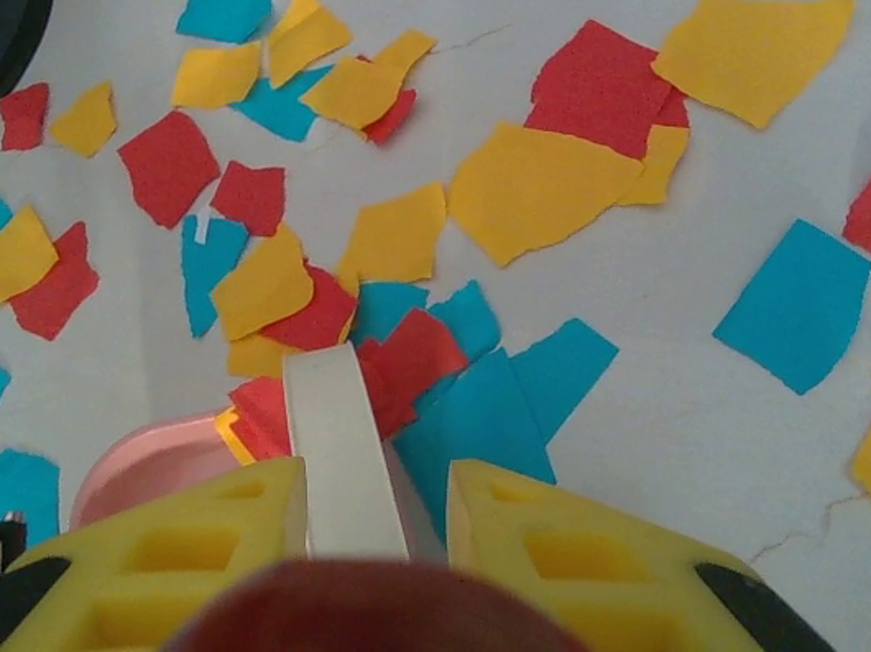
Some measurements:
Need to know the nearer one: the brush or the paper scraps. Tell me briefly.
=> The closer one is the brush.
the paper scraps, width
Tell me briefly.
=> Something like 5.0cm.
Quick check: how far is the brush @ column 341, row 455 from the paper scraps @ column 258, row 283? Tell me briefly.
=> 16.5cm or so.
